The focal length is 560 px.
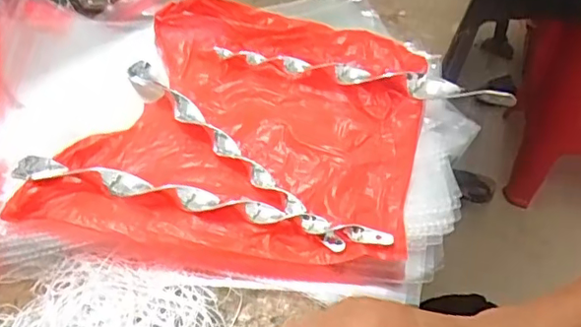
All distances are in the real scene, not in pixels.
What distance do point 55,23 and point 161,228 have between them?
0.28 metres

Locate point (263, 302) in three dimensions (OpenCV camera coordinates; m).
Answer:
(-0.017, 0.089, 0.359)

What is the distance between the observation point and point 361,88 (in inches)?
18.90

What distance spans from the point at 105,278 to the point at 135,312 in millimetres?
42

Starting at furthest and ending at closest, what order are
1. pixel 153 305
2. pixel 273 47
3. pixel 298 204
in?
pixel 273 47 → pixel 298 204 → pixel 153 305

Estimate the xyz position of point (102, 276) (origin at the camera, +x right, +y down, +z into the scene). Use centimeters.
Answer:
(-12.6, 7.6, 38.0)

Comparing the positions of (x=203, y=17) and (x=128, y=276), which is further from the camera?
(x=203, y=17)

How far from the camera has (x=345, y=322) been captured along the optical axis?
21.5 centimetres

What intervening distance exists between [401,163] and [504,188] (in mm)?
1127

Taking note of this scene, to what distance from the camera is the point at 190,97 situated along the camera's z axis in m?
0.52

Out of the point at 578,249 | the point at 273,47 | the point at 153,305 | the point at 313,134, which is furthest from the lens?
the point at 578,249

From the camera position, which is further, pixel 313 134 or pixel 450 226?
pixel 313 134

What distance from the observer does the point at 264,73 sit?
1.711 ft

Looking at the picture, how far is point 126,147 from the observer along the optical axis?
1.508ft

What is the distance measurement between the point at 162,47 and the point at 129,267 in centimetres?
24.8

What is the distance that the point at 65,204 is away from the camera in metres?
0.42

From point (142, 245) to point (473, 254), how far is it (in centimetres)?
101.5

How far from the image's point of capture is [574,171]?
4.241ft

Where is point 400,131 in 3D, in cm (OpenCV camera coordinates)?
(8.6, -2.5, 43.9)

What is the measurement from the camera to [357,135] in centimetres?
44.8

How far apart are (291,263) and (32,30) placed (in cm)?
34.8

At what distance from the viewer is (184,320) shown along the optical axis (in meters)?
0.35

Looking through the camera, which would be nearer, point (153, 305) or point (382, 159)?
point (153, 305)
